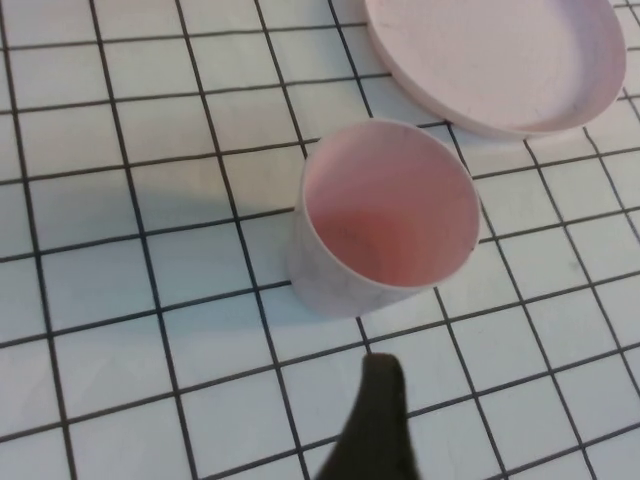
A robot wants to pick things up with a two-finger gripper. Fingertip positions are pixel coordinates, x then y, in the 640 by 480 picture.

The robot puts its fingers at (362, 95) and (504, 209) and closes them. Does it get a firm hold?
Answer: No

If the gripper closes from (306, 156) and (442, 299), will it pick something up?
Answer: Yes

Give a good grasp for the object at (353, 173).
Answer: [[296, 164], [450, 288]]

